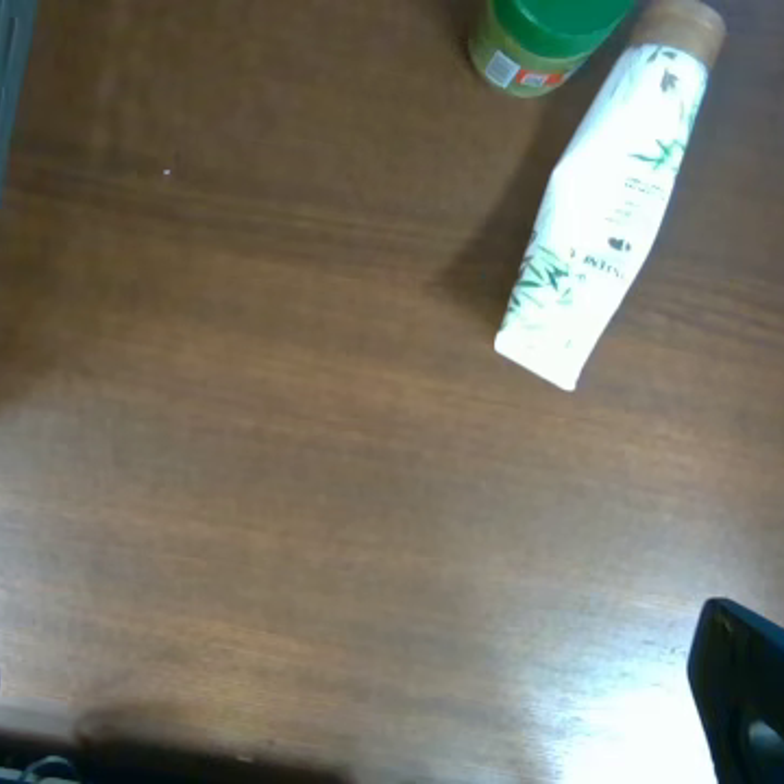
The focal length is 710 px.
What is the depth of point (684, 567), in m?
0.43
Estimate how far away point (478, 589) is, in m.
0.43
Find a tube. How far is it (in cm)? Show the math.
Pixel: (604, 203)
Edge pixels: (556, 168), (665, 207)
Size in the image = sqrt((665 - 556)**2 + (207 - 168)**2) = 116 px
Real size ~ 6.3 cm
Distance = focal length * real size / size in the image = 710 * 6.3 / 116 = 38.6 cm
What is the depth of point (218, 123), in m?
0.41
